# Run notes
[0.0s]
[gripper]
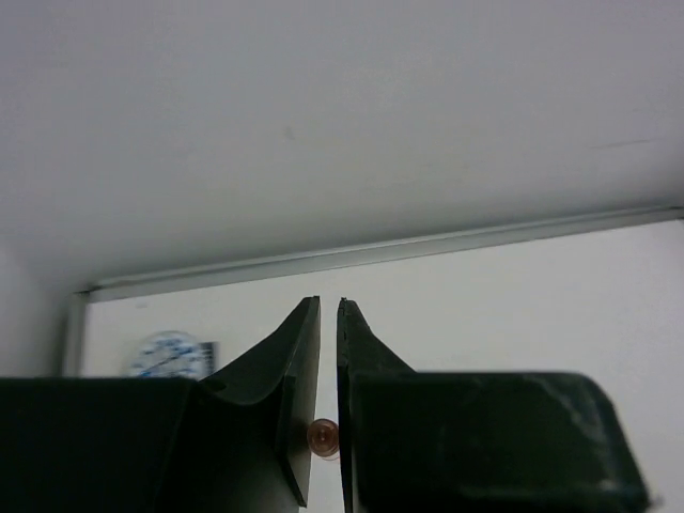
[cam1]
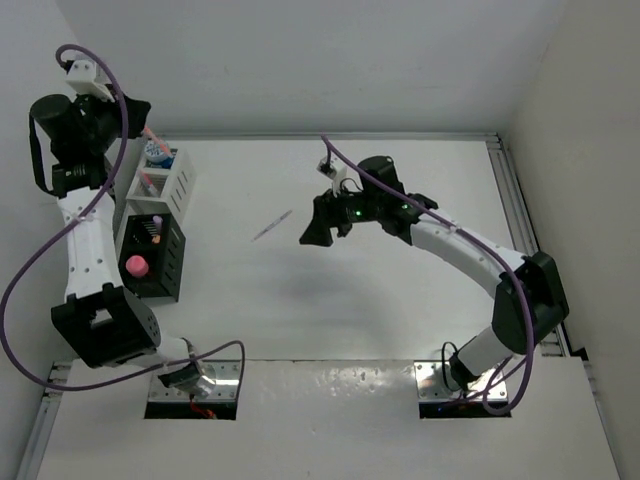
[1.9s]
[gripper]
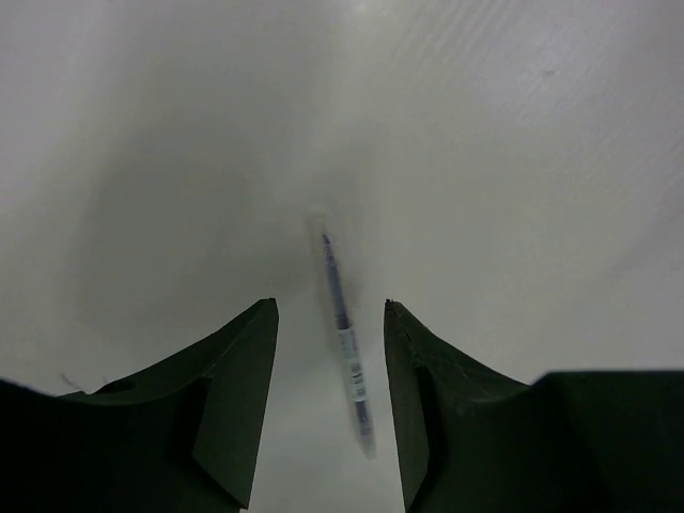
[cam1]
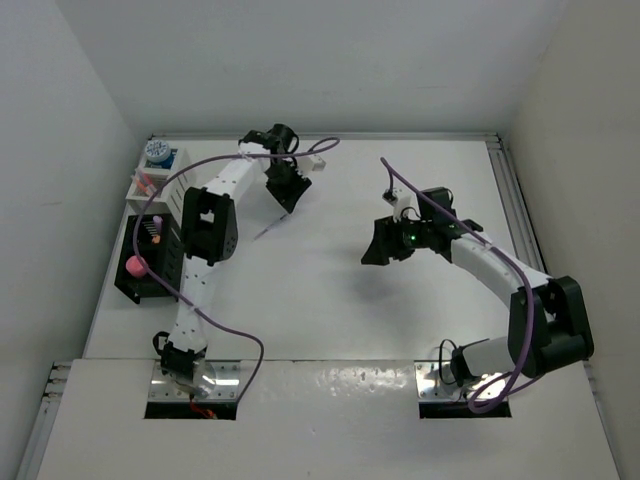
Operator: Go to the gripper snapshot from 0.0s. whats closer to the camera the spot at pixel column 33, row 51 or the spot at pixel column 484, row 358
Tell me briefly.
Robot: The spot at pixel column 33, row 51 is nearer.
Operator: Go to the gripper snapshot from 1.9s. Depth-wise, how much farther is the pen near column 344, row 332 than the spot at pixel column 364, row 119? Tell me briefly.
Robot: 0.048 m more distance.
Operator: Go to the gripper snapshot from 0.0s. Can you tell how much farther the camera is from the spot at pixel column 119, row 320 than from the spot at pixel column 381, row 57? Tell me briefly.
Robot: 0.074 m.
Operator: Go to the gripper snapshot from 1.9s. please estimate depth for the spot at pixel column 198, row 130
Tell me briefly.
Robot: It's roughly 0.146 m from the lens.
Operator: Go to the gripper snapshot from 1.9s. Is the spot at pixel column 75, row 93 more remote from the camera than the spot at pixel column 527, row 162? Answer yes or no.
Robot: no
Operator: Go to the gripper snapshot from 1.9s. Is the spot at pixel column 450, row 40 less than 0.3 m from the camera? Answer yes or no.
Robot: yes
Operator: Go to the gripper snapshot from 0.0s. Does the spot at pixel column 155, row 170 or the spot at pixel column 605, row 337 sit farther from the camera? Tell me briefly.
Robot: Farther: the spot at pixel column 605, row 337
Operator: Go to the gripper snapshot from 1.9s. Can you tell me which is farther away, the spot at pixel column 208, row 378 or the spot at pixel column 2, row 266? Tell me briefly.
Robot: The spot at pixel column 2, row 266 is more distant.
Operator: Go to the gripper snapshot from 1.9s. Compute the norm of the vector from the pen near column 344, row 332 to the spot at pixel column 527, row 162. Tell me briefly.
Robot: 0.108 m or so.
